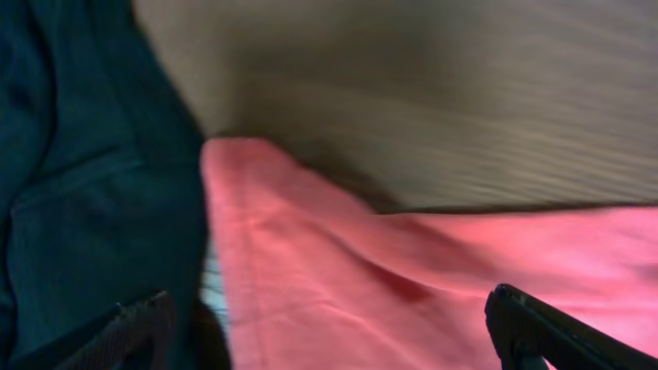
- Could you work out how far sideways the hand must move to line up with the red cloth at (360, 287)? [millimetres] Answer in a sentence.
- Taken left-right from the claw, the red cloth at (360, 287) is located 17mm to the right.
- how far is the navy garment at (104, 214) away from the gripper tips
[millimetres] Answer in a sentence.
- The straight-line distance between the gripper tips and the navy garment at (104, 214) is 135mm.
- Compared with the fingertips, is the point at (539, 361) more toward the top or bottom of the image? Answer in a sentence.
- The point at (539, 361) is closer to the bottom edge than the fingertips.
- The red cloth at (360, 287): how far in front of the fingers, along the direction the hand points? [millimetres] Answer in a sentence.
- Looking down the gripper's axis, the fingertips are behind the red cloth at (360, 287) by 74mm.
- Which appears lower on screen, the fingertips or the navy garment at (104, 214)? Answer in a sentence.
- The fingertips are lower in the photo.
